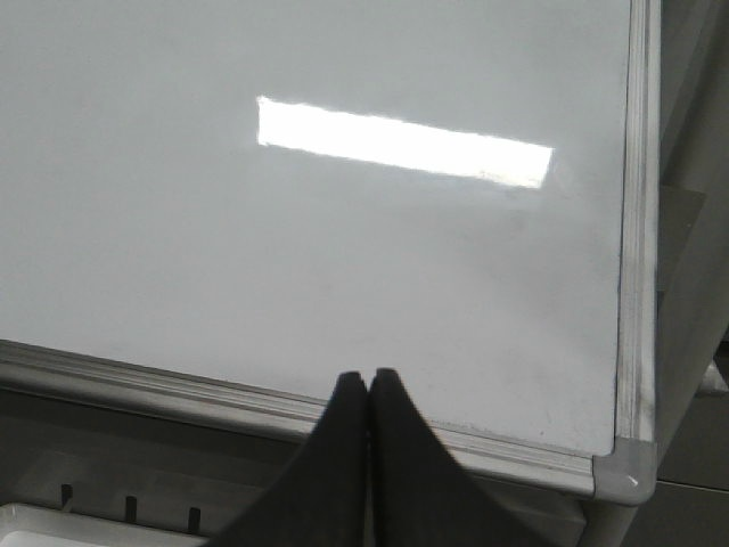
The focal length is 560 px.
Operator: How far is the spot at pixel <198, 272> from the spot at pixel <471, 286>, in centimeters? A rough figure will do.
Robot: 14 cm
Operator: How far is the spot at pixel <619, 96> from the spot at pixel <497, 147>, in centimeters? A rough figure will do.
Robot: 8 cm
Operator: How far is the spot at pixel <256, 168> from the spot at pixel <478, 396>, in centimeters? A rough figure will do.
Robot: 17 cm
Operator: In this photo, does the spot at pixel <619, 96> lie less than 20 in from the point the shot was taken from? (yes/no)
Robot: yes
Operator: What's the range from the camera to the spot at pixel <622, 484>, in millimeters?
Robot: 265 mm
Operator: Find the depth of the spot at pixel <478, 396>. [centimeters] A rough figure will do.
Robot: 28 cm
